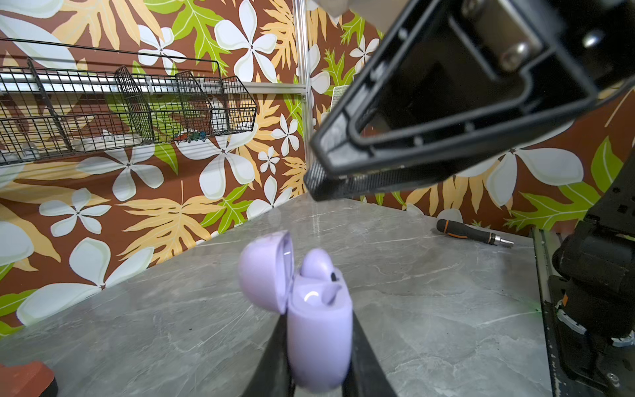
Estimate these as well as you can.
1. Pick the farther one: the lavender charging case located at (319,330) or the surface at (268,219).
surface at (268,219)
2. Is the surface at (479,344) out past 66 cm from the camera?
no
3. At what distance from the camera does the surface at (110,384) appear? (in centimetres) Roughly is fine. Digits only.
30
4. Give me the range from the camera to the surface at (354,165). (in centimetres) Roughly is fine. Digits only.
7
5. The surface at (196,111) from the lavender charging case located at (319,330), distance? (in centimetres) Roughly is fine. Digits only.
66
6. The surface at (139,293) is how far from the surface at (354,165)? (in centimetres) Roughly is fine. Digits only.
58
